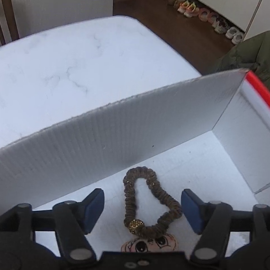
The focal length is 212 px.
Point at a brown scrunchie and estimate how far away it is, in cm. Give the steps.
Pixel: (130, 200)
Endpoints: (124, 219), (163, 189)
Span in pixels = sqrt((163 - 124)^2 + (219 - 189)^2) = 49 px
Actual span ≈ 4.9 cm
Distance from the camera = focal length * actual span / span in pixels = 212 * 4.9 / 49 = 21.2 cm
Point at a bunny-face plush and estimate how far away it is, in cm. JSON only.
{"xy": [148, 244], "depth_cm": 17.1}
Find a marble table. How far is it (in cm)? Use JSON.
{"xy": [35, 70], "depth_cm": 28.9}
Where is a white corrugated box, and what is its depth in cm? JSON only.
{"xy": [106, 144], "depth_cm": 16.8}
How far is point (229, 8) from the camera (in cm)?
153.7
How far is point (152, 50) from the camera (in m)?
0.337
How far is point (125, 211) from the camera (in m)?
0.205
